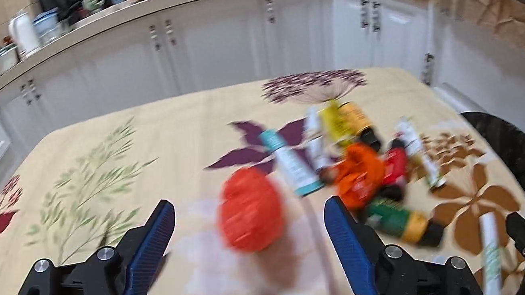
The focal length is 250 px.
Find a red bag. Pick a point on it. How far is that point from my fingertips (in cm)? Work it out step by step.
Where the fingertips would meet: at (248, 204), depth: about 13.1 cm
Red bag: at (250, 221), depth: about 13.0 cm
Ahead = object depth - fingertip depth = 13.0 - 13.1 = -0.1 cm
Right of the fingertips: about 0.1 cm
Down from the fingertips: about 1.0 cm
Total distance = sqrt(ahead^2 + right^2 + down^2) = sqrt((-0.1)^2 + 0.1^2 + 1.0^2) = 1.0 cm
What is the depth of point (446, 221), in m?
0.155
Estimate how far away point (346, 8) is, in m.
0.916
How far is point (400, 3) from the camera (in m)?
0.603
